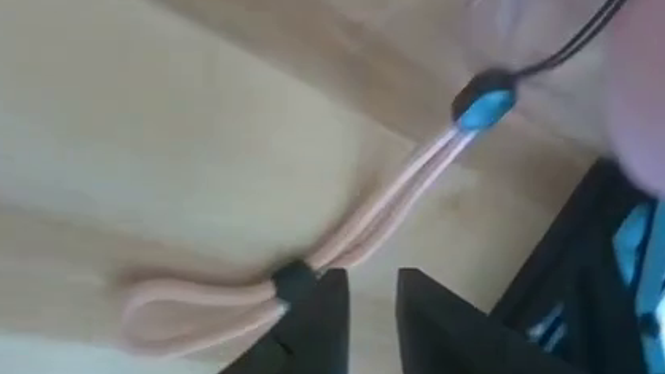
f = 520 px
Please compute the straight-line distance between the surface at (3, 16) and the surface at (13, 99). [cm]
1.7 centimetres.
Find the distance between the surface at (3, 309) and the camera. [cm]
13.2 centimetres.
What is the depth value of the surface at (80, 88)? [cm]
11.6 centimetres.
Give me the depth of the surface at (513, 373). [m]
0.063 metres.
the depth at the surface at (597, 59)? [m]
0.181 metres.
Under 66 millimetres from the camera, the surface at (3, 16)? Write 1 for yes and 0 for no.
0
